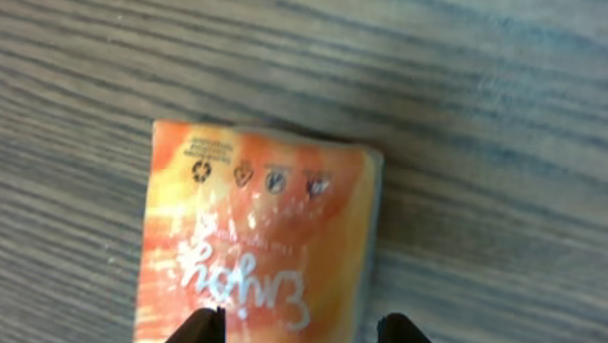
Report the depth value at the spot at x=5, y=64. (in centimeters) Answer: 15.2
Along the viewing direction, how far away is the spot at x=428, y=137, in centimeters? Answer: 12.9
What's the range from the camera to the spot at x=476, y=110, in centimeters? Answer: 12.7
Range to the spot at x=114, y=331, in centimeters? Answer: 15.2
